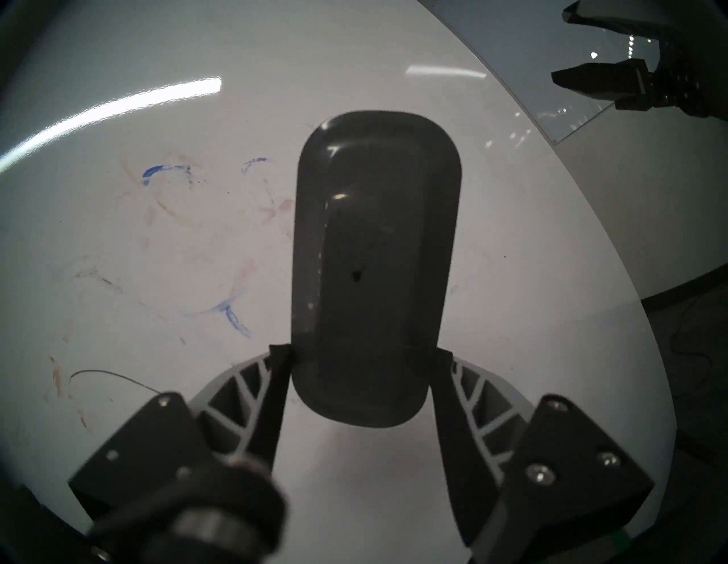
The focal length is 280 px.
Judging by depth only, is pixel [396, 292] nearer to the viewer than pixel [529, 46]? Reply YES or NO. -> YES
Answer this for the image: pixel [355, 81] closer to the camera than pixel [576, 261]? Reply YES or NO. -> YES
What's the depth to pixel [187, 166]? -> 6.8 inches
